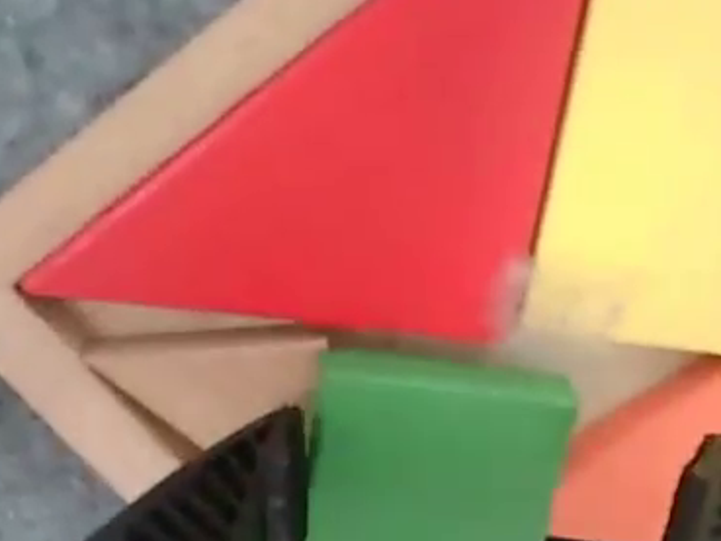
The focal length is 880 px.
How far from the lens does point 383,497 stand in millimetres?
122

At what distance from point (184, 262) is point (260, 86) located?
26 millimetres

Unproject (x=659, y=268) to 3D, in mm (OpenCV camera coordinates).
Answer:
(43, 0, 125)

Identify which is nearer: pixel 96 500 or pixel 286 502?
pixel 286 502

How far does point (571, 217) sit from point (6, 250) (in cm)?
7.7

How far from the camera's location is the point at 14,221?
0.12m

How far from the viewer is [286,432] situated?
0.380 feet

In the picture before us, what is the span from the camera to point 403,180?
11.8 centimetres

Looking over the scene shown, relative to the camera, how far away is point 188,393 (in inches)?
5.04

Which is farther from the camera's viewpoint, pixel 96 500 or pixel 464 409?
pixel 96 500

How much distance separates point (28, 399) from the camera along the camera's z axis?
0.13 meters

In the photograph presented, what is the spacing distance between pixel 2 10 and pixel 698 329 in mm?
105

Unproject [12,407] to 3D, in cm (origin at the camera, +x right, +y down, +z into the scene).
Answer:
(-5.2, 2.1, 13.4)

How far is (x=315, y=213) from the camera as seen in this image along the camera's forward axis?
119 mm

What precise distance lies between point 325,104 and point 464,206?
23mm

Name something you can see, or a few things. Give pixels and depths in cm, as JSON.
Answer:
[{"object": "yellow triangle", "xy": [718, 165], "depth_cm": 12.1}, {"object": "green square", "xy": [424, 477], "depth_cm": 12.1}, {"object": "red triangle", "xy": [366, 145], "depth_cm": 11.7}]

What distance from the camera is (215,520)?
10.2cm
